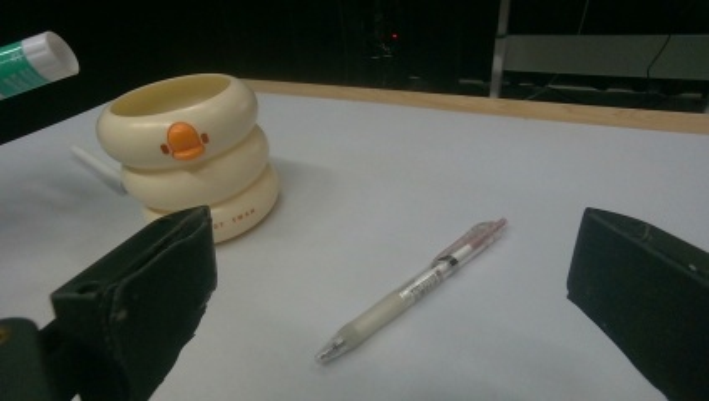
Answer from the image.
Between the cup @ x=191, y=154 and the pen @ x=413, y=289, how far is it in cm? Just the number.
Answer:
15.0
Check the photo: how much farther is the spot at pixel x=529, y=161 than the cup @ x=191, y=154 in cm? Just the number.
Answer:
9.4
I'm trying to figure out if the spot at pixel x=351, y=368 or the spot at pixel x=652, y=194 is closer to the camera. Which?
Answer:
spot at pixel x=351, y=368
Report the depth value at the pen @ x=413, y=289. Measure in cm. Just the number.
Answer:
20.2
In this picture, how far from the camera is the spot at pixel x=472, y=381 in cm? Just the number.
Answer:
16.7
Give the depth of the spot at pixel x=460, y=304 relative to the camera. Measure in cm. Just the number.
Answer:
20.1
